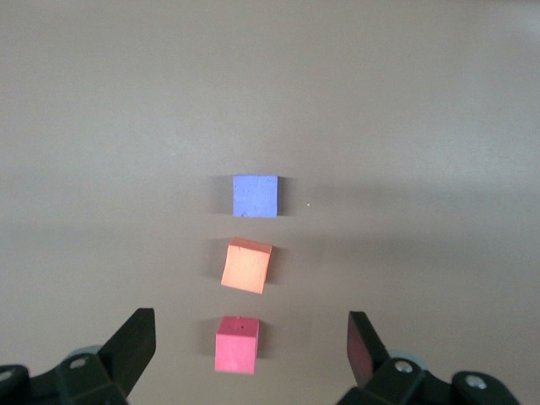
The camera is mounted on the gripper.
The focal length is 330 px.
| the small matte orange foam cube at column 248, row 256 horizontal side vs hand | left |
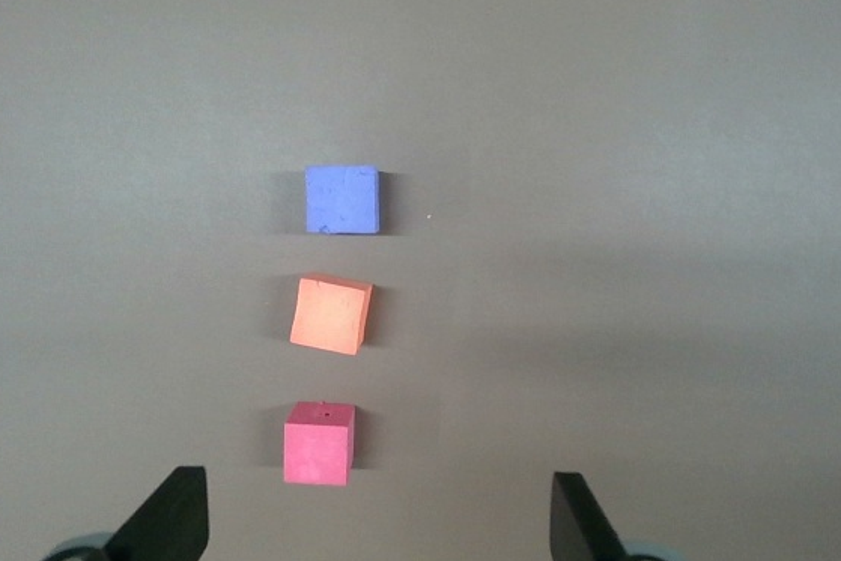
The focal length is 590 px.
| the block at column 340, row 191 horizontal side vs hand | left |
